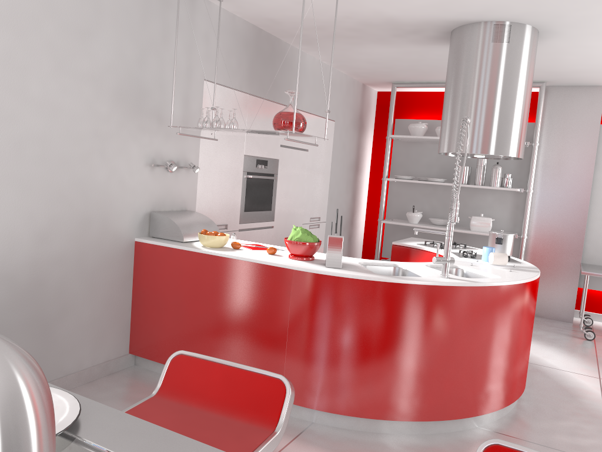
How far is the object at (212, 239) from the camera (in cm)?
336.5
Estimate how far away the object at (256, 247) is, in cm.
348.5
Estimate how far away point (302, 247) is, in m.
3.125
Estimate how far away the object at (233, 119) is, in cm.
334.8
